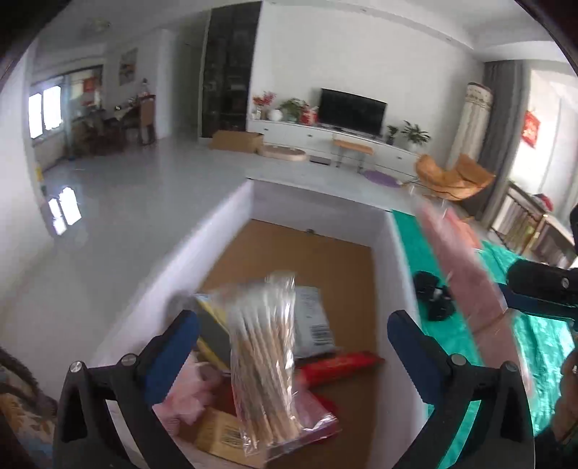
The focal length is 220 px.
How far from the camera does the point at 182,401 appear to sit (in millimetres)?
170

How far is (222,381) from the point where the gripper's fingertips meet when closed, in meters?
0.168

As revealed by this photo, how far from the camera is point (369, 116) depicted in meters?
2.386

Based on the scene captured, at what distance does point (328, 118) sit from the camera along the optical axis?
2.528 m

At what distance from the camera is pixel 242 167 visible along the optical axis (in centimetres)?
224.1

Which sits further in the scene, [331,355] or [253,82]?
[253,82]

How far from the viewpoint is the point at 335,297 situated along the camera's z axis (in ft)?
1.166

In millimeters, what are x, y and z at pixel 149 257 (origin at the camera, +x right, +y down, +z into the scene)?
(-850, 58, 1126)

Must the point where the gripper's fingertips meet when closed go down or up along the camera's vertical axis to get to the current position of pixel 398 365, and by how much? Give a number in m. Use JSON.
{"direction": "down", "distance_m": 0.100}

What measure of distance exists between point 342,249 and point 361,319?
0.555 ft

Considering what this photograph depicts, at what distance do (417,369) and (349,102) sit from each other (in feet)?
9.979

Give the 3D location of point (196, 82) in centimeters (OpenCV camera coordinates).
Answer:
(-173.7, -298.4, 289.6)

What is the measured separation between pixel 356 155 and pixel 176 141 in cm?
284.7

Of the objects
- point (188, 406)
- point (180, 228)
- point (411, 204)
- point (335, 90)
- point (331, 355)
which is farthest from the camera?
point (335, 90)

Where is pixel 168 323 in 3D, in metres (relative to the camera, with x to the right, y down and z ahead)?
(-0.162, 0.099, 0.247)

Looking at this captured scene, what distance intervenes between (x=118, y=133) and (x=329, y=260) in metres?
4.043

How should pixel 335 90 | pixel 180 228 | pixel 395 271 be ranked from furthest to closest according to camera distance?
1. pixel 335 90
2. pixel 180 228
3. pixel 395 271

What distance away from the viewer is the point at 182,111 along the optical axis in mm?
3266

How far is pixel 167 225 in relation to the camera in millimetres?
1372

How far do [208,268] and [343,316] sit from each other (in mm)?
231

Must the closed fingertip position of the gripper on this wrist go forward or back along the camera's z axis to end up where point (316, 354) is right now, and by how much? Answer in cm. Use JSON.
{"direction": "forward", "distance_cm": 13.3}

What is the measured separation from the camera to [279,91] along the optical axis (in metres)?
2.447

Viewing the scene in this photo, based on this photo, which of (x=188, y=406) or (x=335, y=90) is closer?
(x=188, y=406)

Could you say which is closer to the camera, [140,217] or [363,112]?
[140,217]

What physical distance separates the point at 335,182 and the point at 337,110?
3.826ft

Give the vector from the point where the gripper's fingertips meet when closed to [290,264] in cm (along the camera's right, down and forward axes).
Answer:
(-0.4, -0.5, 27.2)

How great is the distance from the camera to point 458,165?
6.406 feet
